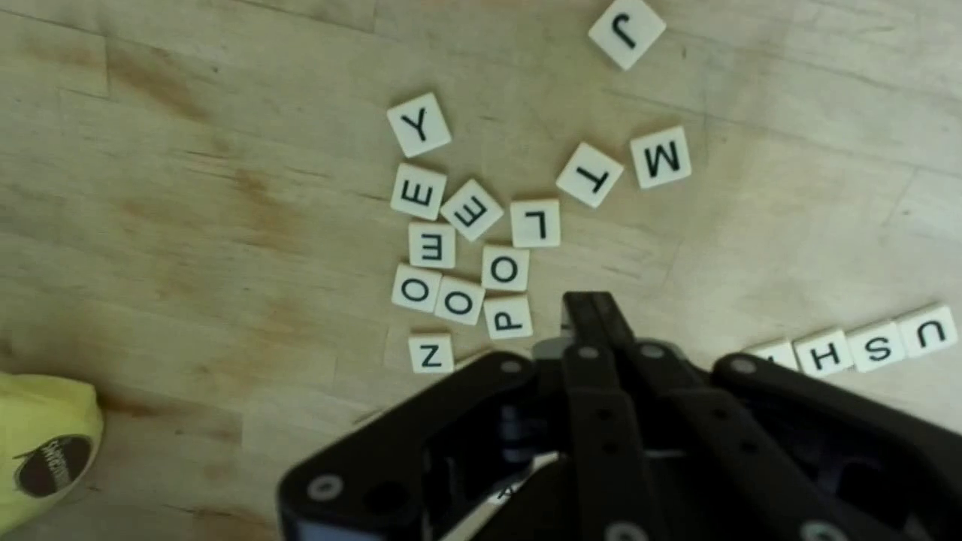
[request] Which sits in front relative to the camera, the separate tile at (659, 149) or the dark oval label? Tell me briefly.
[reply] Looks like the separate tile.
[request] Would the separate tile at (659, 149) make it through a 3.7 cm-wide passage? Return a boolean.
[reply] true
